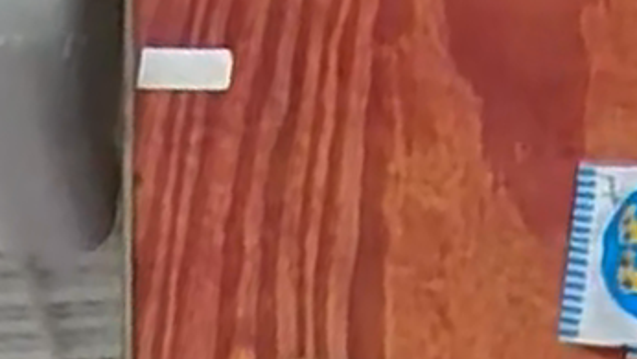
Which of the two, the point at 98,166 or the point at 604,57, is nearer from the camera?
the point at 604,57

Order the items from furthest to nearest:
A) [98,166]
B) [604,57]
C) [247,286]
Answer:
[98,166], [604,57], [247,286]

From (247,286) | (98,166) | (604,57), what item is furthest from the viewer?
(98,166)

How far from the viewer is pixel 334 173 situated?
48.1 centimetres

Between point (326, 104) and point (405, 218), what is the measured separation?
0.06 metres

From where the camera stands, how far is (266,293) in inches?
18.07

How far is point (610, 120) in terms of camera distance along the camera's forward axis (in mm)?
497

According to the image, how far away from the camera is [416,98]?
494mm

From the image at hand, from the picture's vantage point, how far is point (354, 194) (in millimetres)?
476

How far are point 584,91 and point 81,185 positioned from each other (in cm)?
25.6

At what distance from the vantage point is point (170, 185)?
48.0 centimetres

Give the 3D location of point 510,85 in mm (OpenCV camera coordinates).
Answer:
(68, -33, 492)

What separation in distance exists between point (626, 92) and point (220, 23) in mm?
152

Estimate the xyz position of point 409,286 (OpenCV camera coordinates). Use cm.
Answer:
(3.0, 3.5, 45.9)

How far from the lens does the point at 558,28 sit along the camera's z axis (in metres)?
0.51

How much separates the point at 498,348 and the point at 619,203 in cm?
6.6

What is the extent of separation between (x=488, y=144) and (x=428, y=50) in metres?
0.04

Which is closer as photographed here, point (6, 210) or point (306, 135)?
point (306, 135)

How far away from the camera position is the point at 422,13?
0.51 meters

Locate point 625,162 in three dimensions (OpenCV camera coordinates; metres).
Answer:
(0.106, -0.006, 0.477)

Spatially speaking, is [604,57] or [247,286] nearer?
[247,286]

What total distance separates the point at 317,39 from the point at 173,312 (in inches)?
4.53

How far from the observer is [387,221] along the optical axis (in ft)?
1.54
